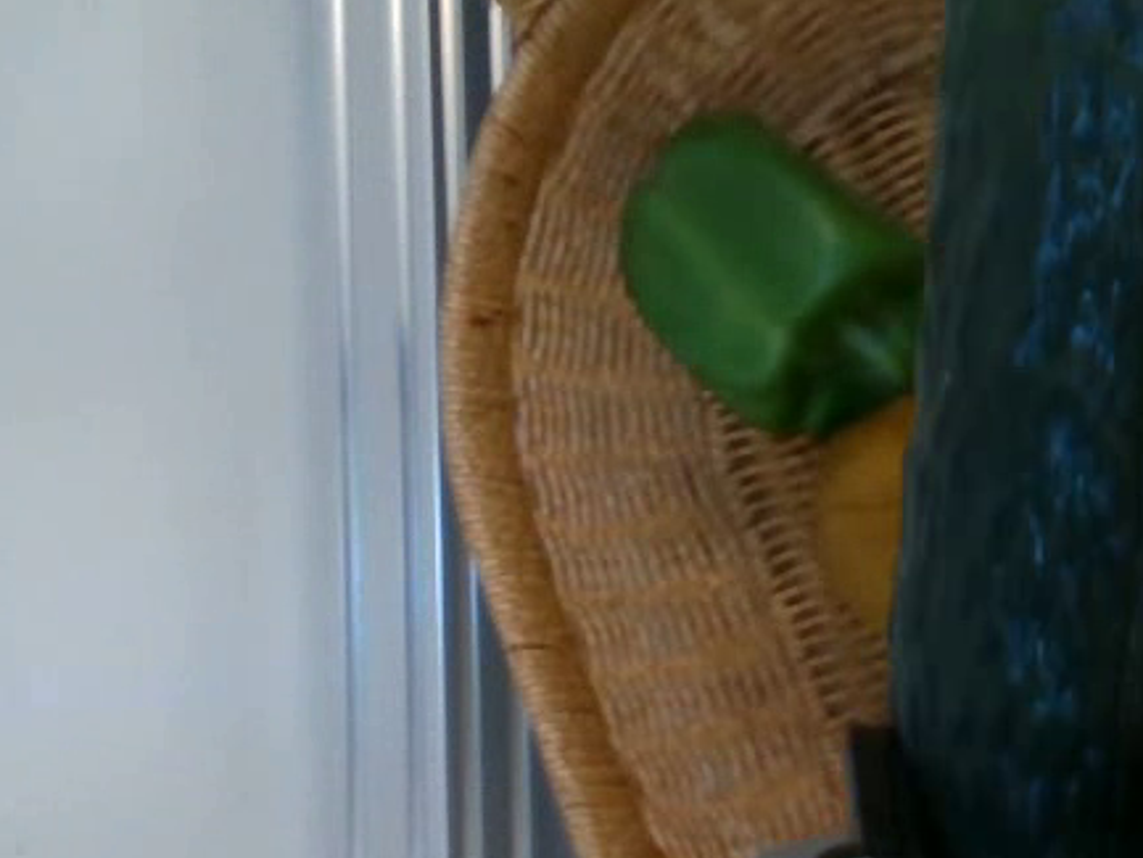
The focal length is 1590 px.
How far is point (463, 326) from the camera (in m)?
0.457
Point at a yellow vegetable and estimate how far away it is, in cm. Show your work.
Position in the image: (859, 492)
Edges: (847, 606), (870, 418)
Size in the image = sqrt((870 - 847)^2 + (606 - 418)^2) = 189 px
True size ≈ 4.9 cm
Distance from the camera = focal length * true size / size in the image = 1590 * 4.9 / 189 = 41.2 cm
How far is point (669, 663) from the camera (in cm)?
46.5
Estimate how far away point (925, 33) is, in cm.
45.0
